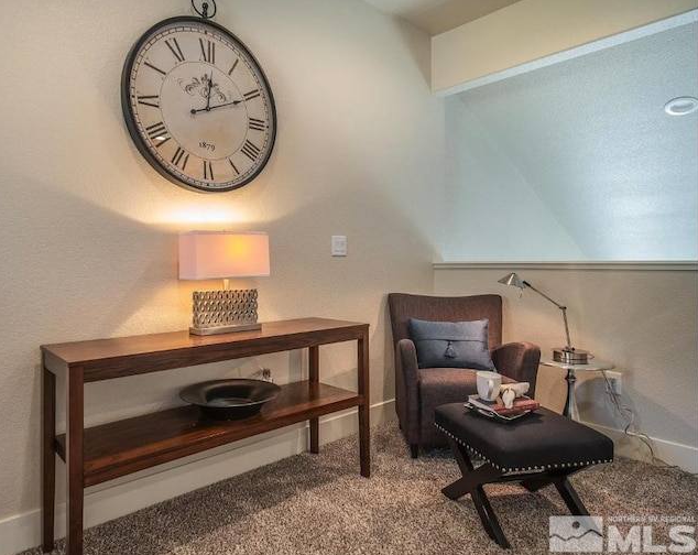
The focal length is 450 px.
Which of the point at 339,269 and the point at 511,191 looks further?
the point at 511,191

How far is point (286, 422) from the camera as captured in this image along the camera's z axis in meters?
1.71

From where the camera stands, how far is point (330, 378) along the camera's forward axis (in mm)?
2339

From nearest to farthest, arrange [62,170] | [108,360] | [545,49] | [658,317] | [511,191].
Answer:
[108,360] < [62,170] < [658,317] < [545,49] < [511,191]

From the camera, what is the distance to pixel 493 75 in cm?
258

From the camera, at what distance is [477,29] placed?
264 centimetres

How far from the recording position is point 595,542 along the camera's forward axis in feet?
4.77

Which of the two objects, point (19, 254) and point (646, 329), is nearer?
point (19, 254)

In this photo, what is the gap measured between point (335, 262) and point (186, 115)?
0.99m

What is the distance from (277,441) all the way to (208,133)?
1398 mm

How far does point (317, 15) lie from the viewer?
2.24 metres

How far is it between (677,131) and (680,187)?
33 cm

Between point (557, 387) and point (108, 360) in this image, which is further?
point (557, 387)

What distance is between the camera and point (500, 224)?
3.33m

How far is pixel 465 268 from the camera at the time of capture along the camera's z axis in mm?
2781

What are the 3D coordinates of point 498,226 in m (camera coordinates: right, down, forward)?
(1.10, -0.38, 3.33)

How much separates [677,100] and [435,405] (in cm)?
160

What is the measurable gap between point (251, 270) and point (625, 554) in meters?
1.55

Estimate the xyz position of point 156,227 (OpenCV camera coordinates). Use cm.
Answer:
(-74, -19, 174)

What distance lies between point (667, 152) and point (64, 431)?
2.76 m

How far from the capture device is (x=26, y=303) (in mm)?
1454

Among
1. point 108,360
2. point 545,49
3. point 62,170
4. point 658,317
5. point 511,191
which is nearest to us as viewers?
point 108,360

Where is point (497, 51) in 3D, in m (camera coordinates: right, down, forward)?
(0.84, -1.28, 2.54)
